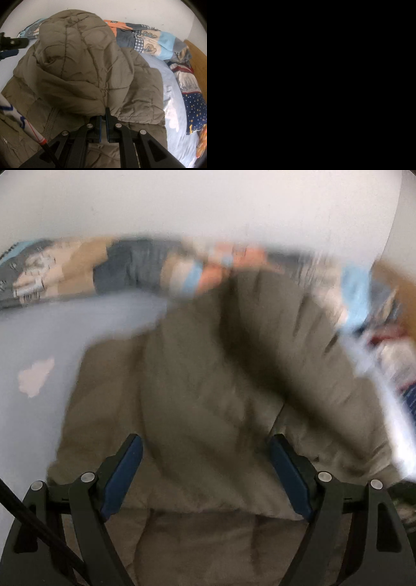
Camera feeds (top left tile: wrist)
The camera sees the zipper near (49, 124) at a depth of 10.4 centimeters.
Relative to the camera, the rolled patchwork blanket near (148, 38) sits at a depth of 37.0 centimeters.
The Euclidean distance from the zipper near (49, 124) to the rolled patchwork blanket near (148, 38) measures 60.6 centimeters.
The camera's distance to point (167, 96) comes out to 24.1 centimeters.
Comparing point (164, 60) with point (106, 81), the object at greater depth is point (164, 60).
